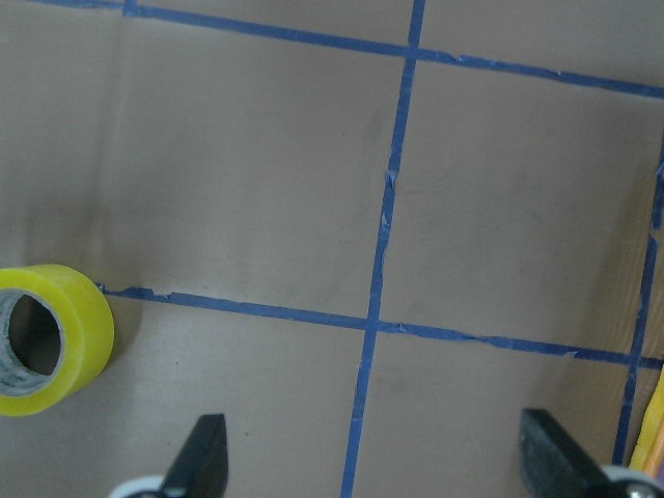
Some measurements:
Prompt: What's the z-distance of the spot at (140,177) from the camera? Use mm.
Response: The depth is 407 mm.

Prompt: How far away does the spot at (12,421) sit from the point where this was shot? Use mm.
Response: The spot at (12,421) sits about 413 mm away.

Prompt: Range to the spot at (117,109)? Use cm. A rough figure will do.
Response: Roughly 41 cm.

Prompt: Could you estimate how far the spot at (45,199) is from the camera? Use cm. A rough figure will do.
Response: 41 cm, roughly.

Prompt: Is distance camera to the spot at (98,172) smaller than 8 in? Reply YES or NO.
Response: NO

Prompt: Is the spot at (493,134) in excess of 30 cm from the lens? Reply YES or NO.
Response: YES

